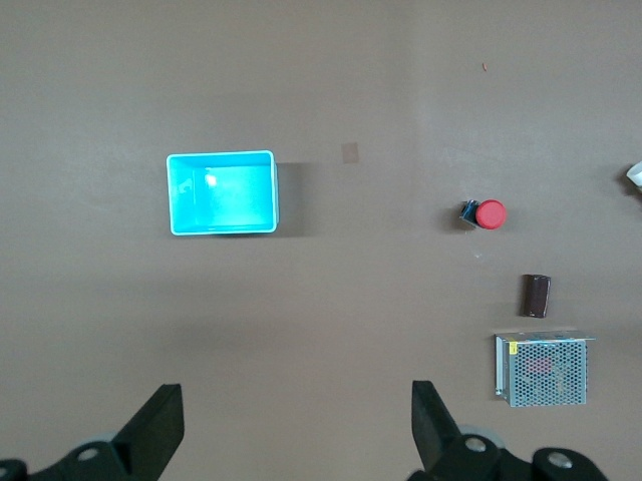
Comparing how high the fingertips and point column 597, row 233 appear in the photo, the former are lower.
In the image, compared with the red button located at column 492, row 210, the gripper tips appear lower.
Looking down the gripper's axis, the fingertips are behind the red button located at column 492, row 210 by 35 centimeters.
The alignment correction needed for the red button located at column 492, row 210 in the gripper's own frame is 23 centimeters right and 8 centimeters up.
